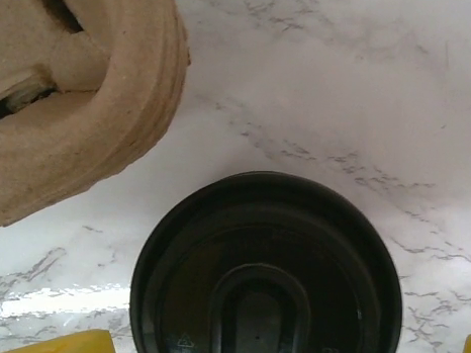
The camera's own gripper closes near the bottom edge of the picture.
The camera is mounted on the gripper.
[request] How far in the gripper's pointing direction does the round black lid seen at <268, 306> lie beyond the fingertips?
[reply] 2.4 centimeters
